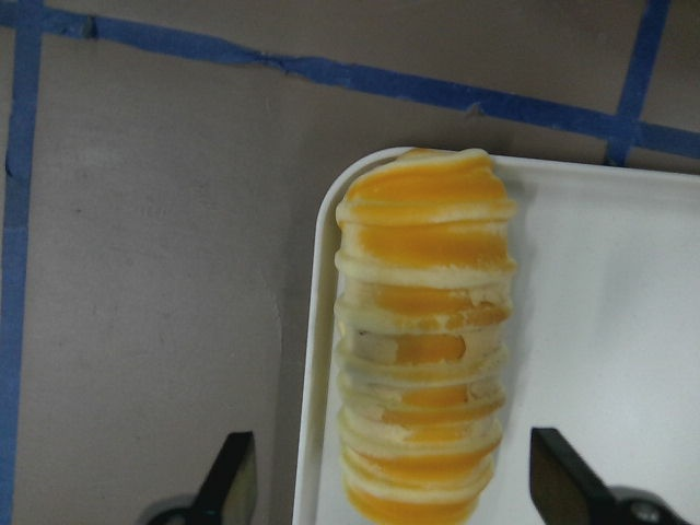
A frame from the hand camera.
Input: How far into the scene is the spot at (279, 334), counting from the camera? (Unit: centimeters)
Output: 22.0
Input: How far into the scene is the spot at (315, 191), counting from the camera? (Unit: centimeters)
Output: 20.7
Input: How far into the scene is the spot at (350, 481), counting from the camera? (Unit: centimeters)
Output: 19.8
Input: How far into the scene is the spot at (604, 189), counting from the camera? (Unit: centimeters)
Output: 20.5
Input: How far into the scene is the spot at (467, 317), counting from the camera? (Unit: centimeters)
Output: 17.5
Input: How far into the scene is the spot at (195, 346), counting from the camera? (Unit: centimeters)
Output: 22.0
